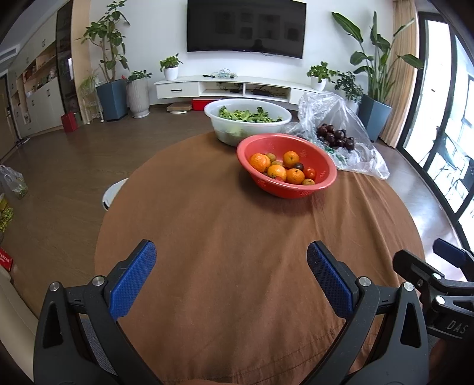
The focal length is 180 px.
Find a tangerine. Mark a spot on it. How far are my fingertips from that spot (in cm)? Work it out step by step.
Where the fingertips would meet: pixel (231, 237), depth ≈ 13.1 cm
Tangerine: pixel (259, 160), depth ≈ 34.6 cm
Ahead = object depth - fingertip depth = 34.6 - 13.1 = 21.5 cm
Right of the fingertips ≈ 5.3 cm
Down from the fingertips ≈ -9.0 cm
Distance = √(ahead² + right² + down²) = √(21.5² + 5.3² + (-9.0)²) = 23.9 cm
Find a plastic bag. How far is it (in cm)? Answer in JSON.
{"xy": [325, 107], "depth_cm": 41.5}
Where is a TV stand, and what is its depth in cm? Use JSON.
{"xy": [272, 90], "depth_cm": 190.9}
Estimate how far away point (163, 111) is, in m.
2.105
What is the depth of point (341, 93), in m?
1.619
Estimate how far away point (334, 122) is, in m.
0.471
